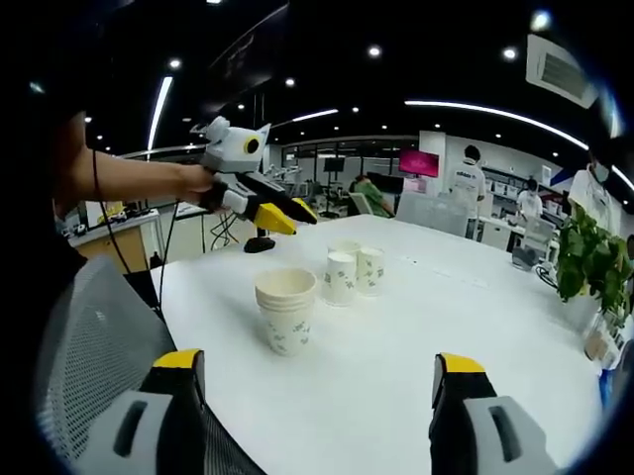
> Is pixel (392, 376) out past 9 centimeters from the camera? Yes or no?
yes
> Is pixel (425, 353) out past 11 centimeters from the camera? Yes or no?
yes
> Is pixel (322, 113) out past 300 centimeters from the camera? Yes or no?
yes
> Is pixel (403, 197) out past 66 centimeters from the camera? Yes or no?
yes
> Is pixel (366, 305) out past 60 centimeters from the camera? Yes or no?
no
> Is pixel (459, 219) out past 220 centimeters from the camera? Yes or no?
no
